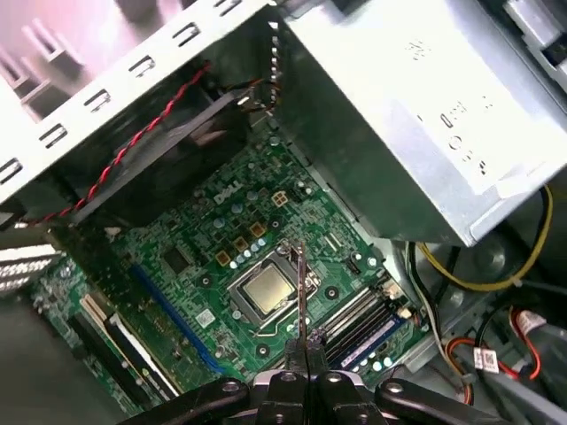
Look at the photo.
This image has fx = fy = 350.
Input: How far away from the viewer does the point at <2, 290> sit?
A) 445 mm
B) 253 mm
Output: B)
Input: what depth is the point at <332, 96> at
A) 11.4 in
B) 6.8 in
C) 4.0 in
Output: B)
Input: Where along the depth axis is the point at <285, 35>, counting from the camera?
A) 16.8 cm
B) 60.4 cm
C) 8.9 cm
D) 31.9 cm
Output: A)
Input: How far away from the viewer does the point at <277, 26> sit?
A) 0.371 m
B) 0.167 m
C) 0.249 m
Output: B)
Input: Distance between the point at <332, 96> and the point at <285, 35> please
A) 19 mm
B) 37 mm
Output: B)
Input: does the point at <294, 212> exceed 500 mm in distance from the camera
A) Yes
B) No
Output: B)
